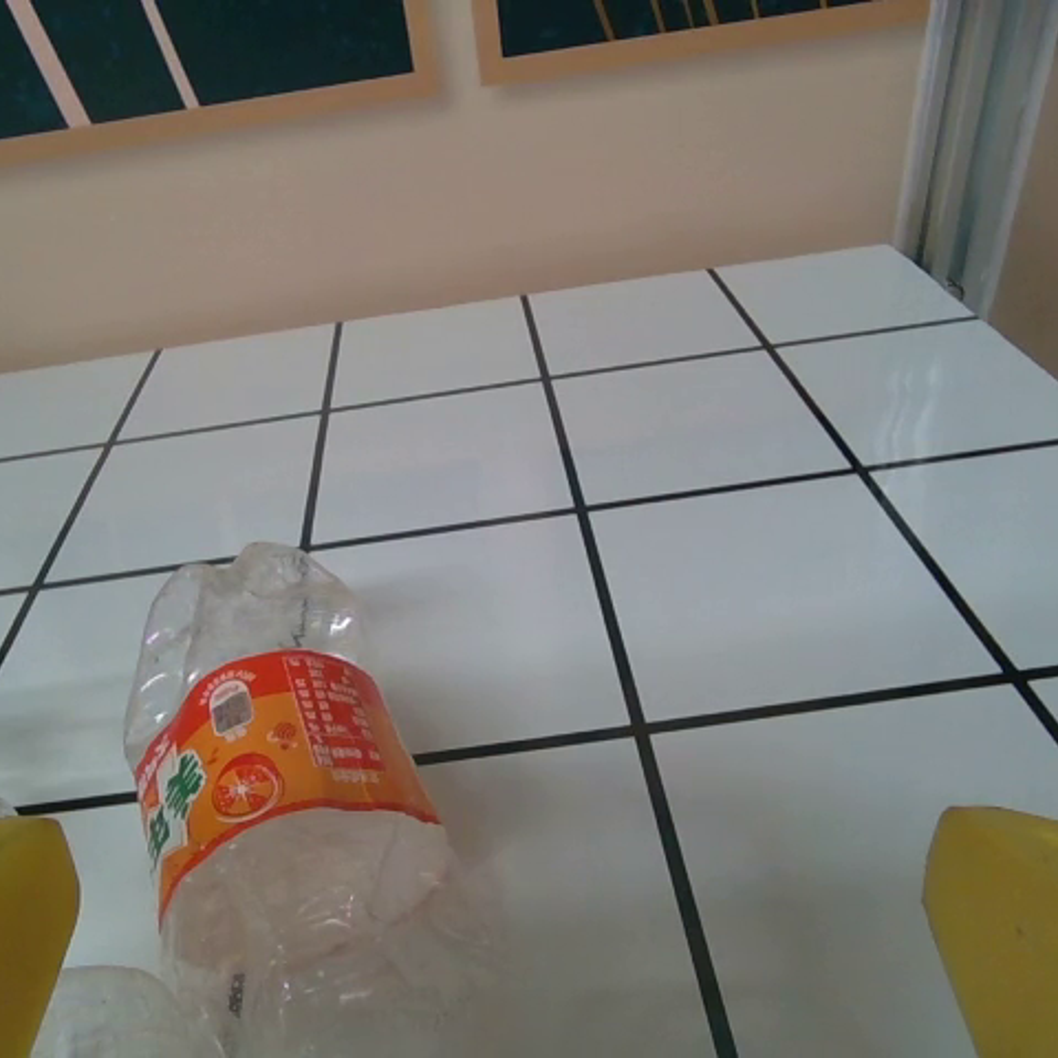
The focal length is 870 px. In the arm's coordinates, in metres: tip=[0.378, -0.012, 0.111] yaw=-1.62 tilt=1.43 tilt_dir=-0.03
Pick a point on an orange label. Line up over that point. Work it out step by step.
Orange label: at (287, 807)
Spot straight below the gripper: below the picture
Error right in the picture ≈ -0.044 m
Error up in the picture ≈ 0.046 m
Picture right, in the arm's axes = (cos(yaw), sin(yaw)) = (cos(-1.62), sin(-1.62)) = (-0.049, -0.999)
Picture up, in the arm's axes = (-sin(yaw), cos(yaw)) = (0.999, -0.049)
Move = error right * picture right + error up * picture up = -0.044 * (-0.049, -0.999) + 0.046 * (0.999, -0.049) = (0.048, 0.042) m
Goal = tip + move = (0.378, -0.012) + (0.048, 0.042) = (0.426, 0.030) m
Length of the move = sqrt(0.048^2 + 0.042^2) = 0.064 m
Already lined up (within 0.02 m)? 0.064 >= 0.02, so no
